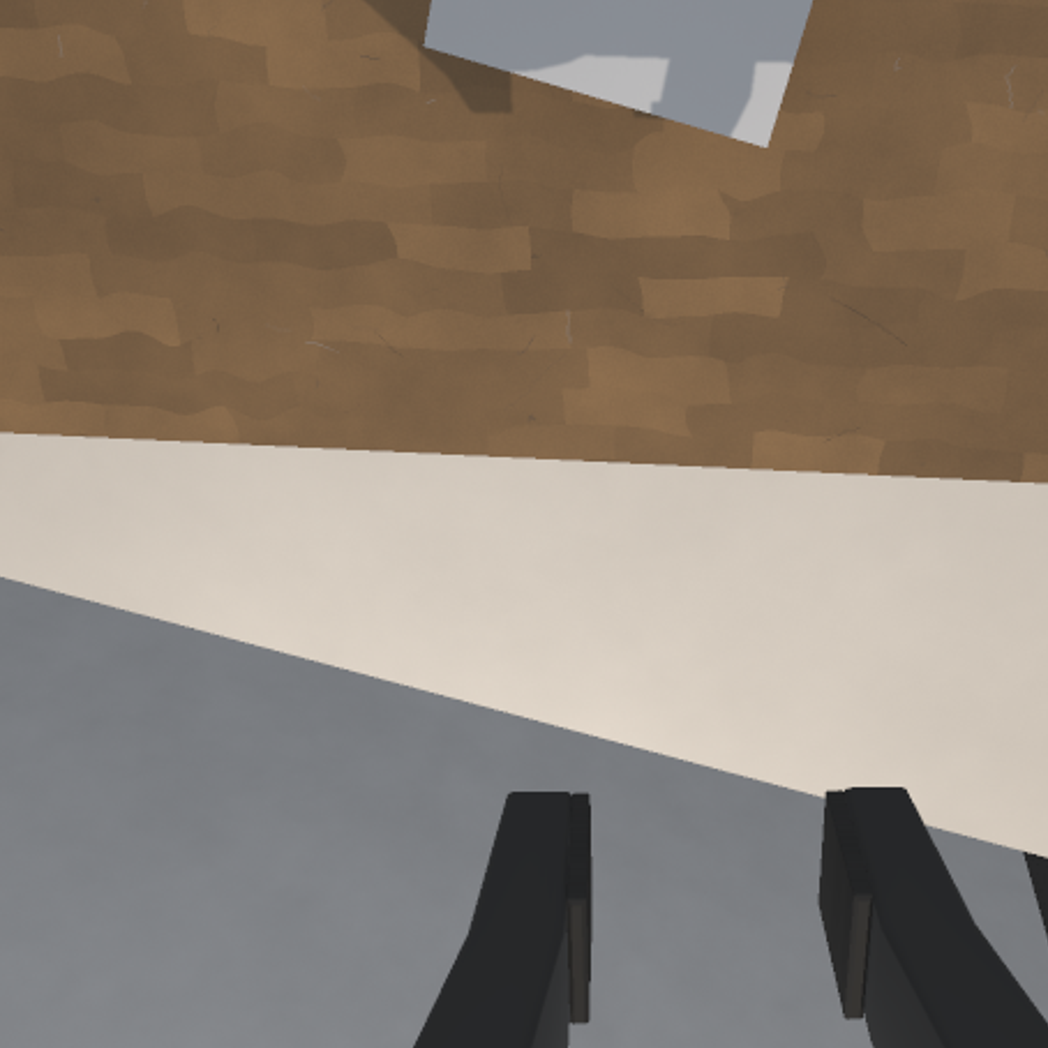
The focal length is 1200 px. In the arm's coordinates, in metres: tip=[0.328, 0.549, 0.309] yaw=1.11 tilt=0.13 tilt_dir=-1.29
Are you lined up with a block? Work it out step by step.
Block: pixel (635, 31)
Where the gripper would land: (732, 278)
Offset right in the picture ≈ -0.024 m
Offset up in the picture ≈ 0.076 m
Picture right, in the arm's axes = (cos(yaw), sin(yaw)) = (cos(1.11), sin(1.11)) = (0.445, 0.896)
Picture up, in the arm's axes = (-sin(yaw), cos(yaw)) = (-0.896, 0.445)
Move = offset right × picture right + offset up × picture up = -0.024 × (0.445, 0.896) + 0.076 × (-0.896, 0.445) = (-0.079, 0.012) m
Goal = tip + move = (0.328, 0.549) + (-0.079, 0.012) = (0.249, 0.561) m
Distance to move = √((-0.079)² + 0.012²) = 0.080 m
Lined up (within 0.02 m)? 0.080 ≥ 0.02, so no
